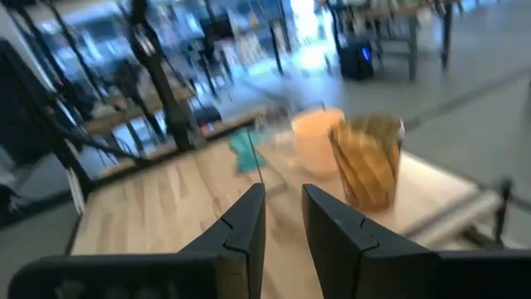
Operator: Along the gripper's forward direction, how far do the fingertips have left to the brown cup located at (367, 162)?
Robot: 19.7 centimetres.
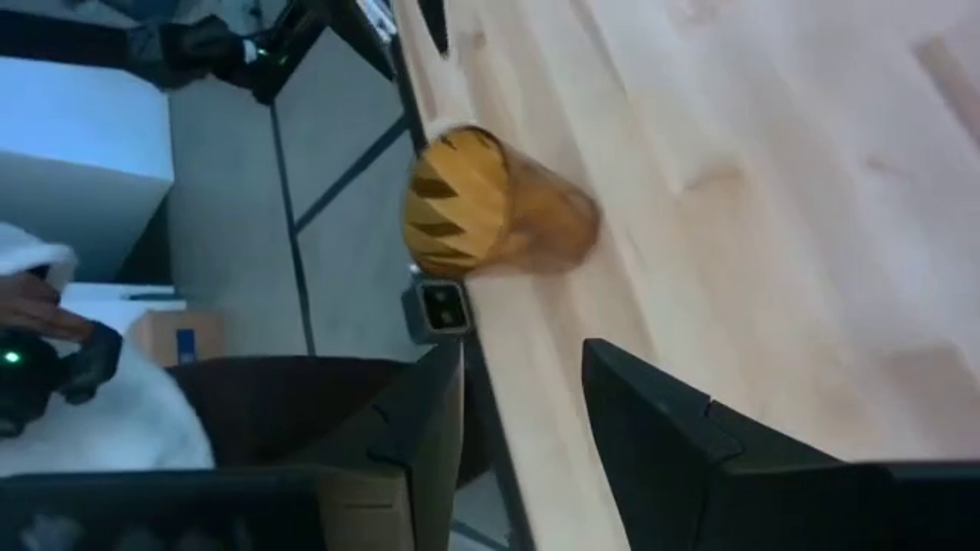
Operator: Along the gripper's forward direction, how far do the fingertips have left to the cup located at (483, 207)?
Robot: 18.9 centimetres.
